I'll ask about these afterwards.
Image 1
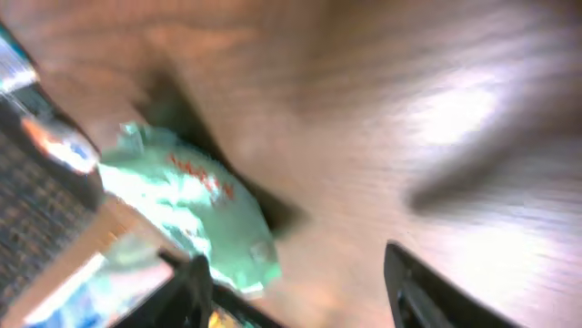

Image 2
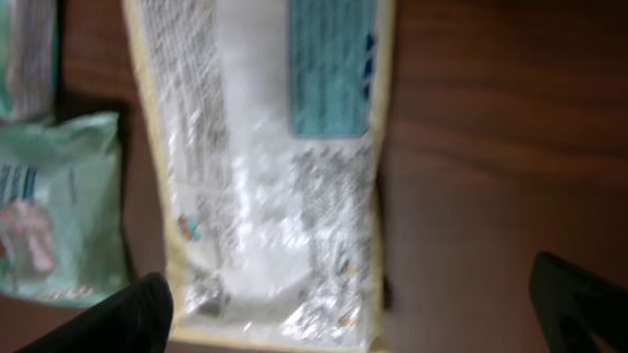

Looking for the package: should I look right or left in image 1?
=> left
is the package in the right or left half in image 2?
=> left
